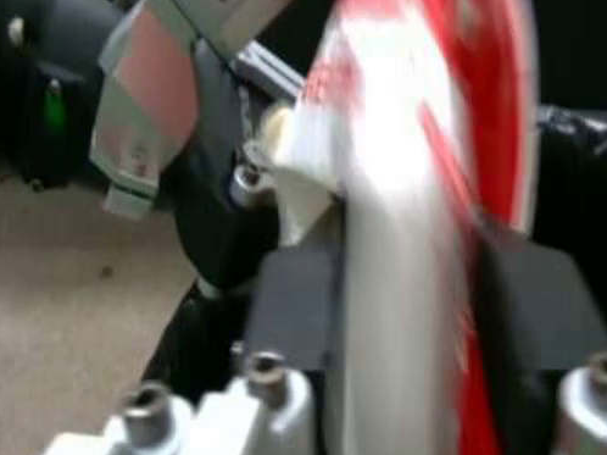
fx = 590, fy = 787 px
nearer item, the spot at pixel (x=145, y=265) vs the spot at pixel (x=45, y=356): The spot at pixel (x=45, y=356).
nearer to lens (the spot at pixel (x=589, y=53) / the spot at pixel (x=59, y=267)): The spot at pixel (x=589, y=53).
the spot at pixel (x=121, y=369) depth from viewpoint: 63.8 centimeters.
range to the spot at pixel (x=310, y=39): 66.4 centimeters.
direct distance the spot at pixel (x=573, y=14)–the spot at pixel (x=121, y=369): 54.1 centimeters.
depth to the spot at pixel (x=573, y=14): 58.9 centimeters.
